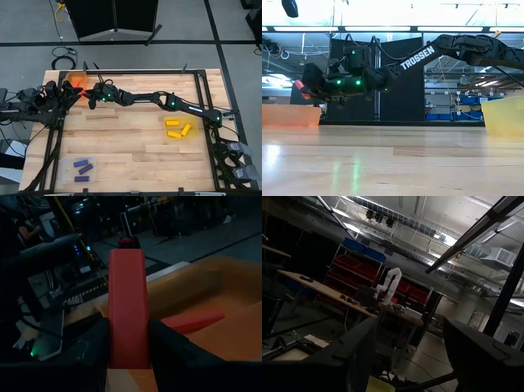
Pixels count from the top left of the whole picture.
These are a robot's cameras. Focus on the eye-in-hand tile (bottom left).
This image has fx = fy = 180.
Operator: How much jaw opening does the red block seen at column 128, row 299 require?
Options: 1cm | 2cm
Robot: 2cm
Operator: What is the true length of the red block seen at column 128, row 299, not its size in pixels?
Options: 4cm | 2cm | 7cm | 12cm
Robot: 7cm
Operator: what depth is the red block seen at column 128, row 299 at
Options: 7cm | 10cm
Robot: 10cm
